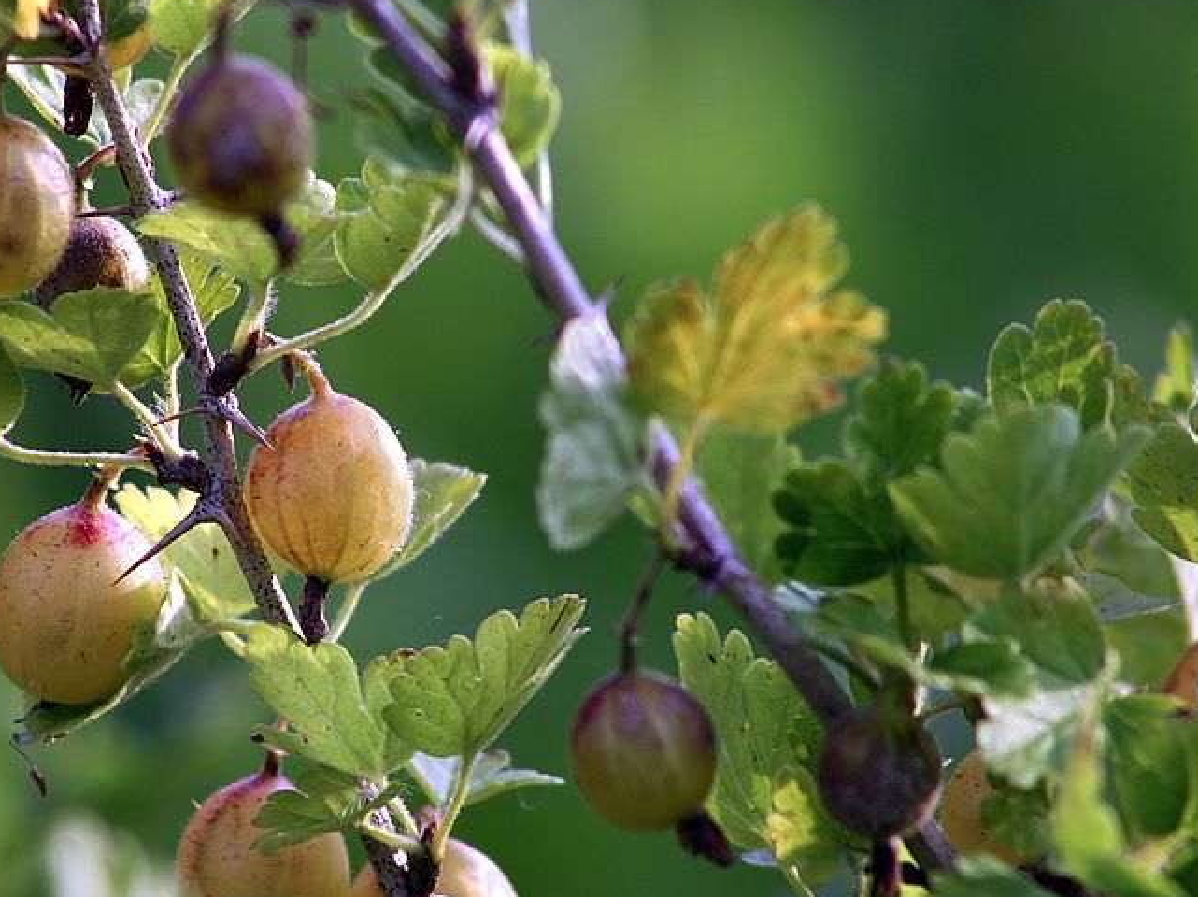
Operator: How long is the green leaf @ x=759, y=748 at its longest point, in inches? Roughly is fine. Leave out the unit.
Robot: 1
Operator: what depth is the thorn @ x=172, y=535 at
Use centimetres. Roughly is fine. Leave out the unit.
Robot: 29
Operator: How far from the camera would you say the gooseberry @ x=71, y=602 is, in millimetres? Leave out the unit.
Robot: 290
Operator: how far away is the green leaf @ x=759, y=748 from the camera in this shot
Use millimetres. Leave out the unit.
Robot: 286
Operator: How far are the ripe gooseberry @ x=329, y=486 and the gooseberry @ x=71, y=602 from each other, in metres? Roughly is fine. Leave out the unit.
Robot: 0.03
